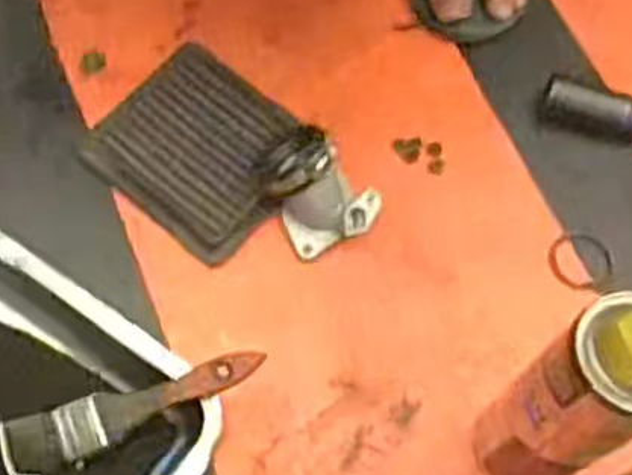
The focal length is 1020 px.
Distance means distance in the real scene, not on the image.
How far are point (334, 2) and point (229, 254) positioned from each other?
24.9cm

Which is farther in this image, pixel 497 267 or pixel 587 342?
pixel 497 267

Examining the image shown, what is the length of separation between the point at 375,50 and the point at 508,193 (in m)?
0.156

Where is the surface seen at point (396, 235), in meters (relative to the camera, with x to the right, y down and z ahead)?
(0.059, -0.002, 0.769)

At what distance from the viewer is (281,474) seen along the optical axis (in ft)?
2.213

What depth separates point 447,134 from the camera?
31.13 inches

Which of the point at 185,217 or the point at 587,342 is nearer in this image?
the point at 587,342

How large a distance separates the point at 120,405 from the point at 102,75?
275mm

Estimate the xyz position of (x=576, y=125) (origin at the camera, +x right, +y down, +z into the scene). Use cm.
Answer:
(20.1, -8.7, 80.6)

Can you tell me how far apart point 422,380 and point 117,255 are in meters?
0.230

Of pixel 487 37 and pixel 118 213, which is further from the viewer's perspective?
pixel 487 37

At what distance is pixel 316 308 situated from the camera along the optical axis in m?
0.729

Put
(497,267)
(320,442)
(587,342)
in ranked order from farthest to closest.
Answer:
(497,267) → (320,442) → (587,342)

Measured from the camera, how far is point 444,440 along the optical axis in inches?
27.51

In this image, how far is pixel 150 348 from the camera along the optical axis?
2.171 ft

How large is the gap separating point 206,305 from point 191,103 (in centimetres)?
16.5

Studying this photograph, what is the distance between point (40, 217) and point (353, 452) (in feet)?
0.905

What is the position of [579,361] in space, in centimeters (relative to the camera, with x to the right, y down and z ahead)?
(13.0, 6.1, 52.7)

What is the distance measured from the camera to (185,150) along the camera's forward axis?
758 millimetres

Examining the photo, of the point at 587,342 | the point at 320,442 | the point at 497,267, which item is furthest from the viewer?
the point at 497,267

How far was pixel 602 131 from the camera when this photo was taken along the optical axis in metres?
0.811

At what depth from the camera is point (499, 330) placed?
74.1cm

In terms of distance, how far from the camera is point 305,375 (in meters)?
0.708
